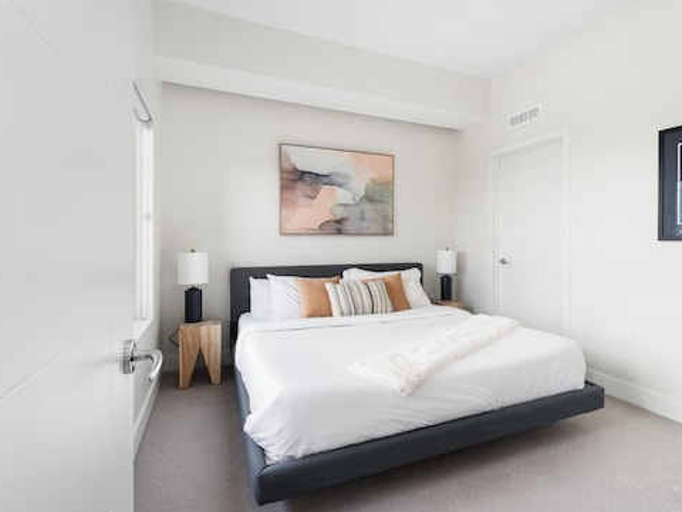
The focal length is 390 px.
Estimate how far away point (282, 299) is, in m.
3.309
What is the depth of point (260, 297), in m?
3.430
